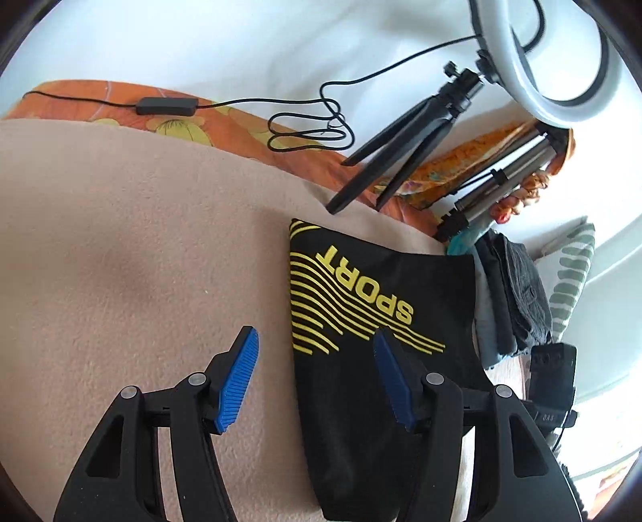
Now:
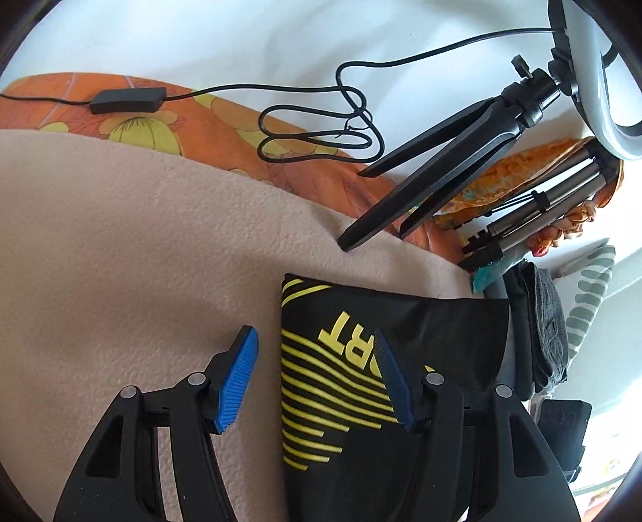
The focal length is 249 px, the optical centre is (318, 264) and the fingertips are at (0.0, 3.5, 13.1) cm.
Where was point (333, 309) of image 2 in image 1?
[326, 243]
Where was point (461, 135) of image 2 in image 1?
[407, 126]
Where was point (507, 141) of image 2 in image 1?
[443, 125]
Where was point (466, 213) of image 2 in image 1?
[434, 192]
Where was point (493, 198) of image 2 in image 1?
[454, 176]
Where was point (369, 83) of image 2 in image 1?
[344, 96]
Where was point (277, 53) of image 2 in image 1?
[276, 74]
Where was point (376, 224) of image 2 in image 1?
[353, 195]
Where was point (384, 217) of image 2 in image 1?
[358, 189]
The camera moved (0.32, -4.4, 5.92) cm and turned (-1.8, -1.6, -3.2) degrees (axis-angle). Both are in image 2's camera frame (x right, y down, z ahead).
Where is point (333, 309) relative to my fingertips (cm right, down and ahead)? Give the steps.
In image 1: (326, 243)
Lens distortion: small
With the camera's turn undone = (326, 243) rotated by (1.8, 1.6, 3.2) degrees = (334, 236)
Parallax in y = 236 - 309 = -73 px
Pixels from centre = 236 - 264 = -28 px
Depth = (focal length * move down - pixels from centre * move ahead) / parallax = (249 * (-4.4) - (-28) * 5.92) / (-73) = (-1095.6 - (-165.76)) / (-73) = -929.84 / (-73) = 12.7 cm
Right of the camera = (x - centre x) * depth / focal length = (333 - 318) * 12.7 / 249 = 0.8 cm
Down from the camera = (y - centre y) * depth / focal length = (309 - 264) * 12.7 / 249 = 2.3 cm
From the fingertips = (right, down, depth) - fingertips = (0.8, 2.3, 12.7) - (0.0, 3.5, 13.1) = (0.8, -1.2, -0.4) cm
Between the fingers? maybe
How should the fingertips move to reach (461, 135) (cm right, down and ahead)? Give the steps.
In image 1: (407, 126)
Lens distortion: too large to triangulate
Depth by eye: about 12.4 cm
Right of the camera: about 9.2 cm
Down from the camera: about -8.2 cm
From the fingertips = (right, down, depth) - fingertips = (9.2, -8.2, 12.4) - (0.0, 3.5, 13.1) = (9.2, -11.7, -0.7) cm
Between the fingers? no
